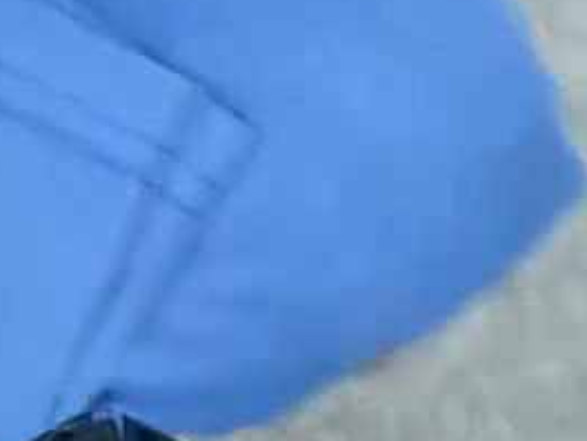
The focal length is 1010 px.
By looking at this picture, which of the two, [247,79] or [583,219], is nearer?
[247,79]

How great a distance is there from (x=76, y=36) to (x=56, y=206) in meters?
0.028

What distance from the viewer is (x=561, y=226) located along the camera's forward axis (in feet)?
0.734

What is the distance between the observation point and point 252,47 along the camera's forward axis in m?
0.184

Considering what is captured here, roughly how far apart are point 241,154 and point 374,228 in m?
0.030

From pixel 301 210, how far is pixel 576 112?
67 mm

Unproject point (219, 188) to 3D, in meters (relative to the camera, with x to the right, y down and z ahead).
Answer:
(-0.013, -0.006, 0.178)

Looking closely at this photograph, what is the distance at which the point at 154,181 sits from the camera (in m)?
0.173

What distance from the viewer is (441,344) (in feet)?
0.732

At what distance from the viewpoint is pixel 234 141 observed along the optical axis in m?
0.179

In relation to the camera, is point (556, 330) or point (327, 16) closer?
point (327, 16)

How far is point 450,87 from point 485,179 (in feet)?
0.061

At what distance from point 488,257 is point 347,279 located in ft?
0.099

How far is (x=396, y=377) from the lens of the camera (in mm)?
222

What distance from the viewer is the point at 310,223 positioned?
187 millimetres

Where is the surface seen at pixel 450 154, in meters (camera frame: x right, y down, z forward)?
(0.029, -0.012, 0.194)

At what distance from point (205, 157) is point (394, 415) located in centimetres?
8.1

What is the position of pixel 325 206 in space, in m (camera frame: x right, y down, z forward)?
(0.006, -0.003, 0.188)

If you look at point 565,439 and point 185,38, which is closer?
point 185,38

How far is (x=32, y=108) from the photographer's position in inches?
6.59

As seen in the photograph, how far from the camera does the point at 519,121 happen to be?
19.8 centimetres
